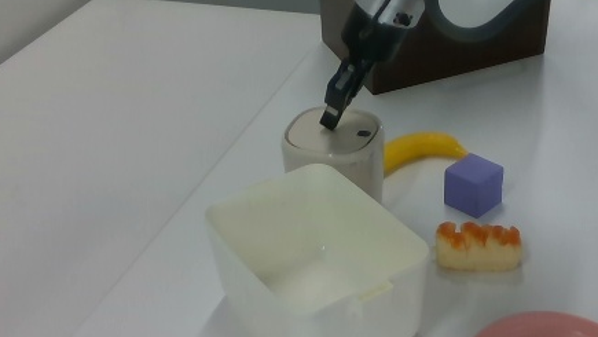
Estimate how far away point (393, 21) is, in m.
0.99
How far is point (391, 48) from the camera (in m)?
1.03
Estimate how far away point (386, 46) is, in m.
1.02
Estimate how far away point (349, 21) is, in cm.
103.1
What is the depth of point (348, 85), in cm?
106.7
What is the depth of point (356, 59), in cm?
103.5
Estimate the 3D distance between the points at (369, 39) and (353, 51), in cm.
2.6
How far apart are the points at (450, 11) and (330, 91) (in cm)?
22.1
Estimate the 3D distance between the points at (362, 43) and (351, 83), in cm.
5.8
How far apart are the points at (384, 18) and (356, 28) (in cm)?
4.2
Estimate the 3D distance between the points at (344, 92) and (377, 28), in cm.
8.8
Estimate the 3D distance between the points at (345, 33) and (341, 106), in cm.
9.2
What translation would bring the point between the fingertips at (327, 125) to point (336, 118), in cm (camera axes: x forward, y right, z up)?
-1.7, 1.1, 0.7
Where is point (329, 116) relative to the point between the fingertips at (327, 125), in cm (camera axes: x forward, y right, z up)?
-2.4, 0.1, 1.0
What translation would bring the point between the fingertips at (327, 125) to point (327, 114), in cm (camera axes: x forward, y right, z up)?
-2.4, 0.0, 1.2
